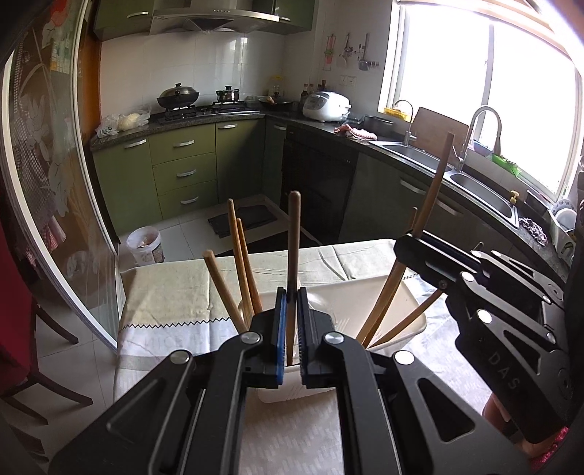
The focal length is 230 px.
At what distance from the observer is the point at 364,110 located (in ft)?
4.577

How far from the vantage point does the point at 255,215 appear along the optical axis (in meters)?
1.765

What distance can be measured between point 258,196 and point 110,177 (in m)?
1.228

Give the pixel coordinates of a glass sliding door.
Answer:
[40, 182]

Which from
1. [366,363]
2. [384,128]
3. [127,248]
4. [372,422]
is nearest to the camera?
[372,422]

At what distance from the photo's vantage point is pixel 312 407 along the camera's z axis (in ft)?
0.713

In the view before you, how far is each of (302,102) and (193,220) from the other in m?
1.290

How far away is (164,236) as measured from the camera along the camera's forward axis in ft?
4.888

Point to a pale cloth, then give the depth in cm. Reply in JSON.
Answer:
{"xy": [168, 292], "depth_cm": 33.0}

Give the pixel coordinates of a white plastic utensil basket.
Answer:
(399, 306)

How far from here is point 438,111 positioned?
1.049 m

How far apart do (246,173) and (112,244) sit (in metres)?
1.164

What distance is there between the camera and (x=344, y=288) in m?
0.179

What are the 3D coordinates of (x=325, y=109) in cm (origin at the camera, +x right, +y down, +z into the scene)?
(22.6, -83.3, 125.5)

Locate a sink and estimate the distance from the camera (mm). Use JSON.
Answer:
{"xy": [471, 182], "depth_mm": 862}

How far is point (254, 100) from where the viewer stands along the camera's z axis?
173.0 cm

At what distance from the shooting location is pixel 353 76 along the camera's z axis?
52.64 inches

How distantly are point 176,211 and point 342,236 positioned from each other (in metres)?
1.204

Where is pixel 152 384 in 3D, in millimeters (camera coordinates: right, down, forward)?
(-43, 45, 49)

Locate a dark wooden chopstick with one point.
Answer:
[293, 248]

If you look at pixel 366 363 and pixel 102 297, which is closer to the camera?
pixel 366 363

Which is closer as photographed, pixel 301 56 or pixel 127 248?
pixel 127 248
